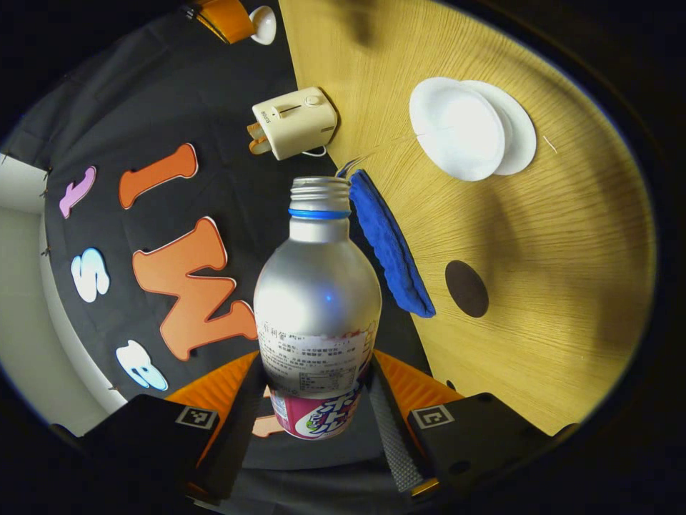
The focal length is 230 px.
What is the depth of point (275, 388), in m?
0.109
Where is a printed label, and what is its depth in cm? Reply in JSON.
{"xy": [312, 363], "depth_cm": 9.2}
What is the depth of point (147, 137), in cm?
49.3
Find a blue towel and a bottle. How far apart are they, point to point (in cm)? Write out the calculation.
Blue towel: at (376, 217), depth ≈ 43.3 cm
Bottle: at (319, 288), depth ≈ 8.8 cm
Offset in the image plane ≈ 17.0 cm
Depth offset = 43.3 - 8.8 = 34.5 cm
Distance = sqrt(offset in the image plane^2 + depth offset^2) = sqrt(17.0^2 + 34.5^2) = 38.5 cm
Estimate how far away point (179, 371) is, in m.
0.539
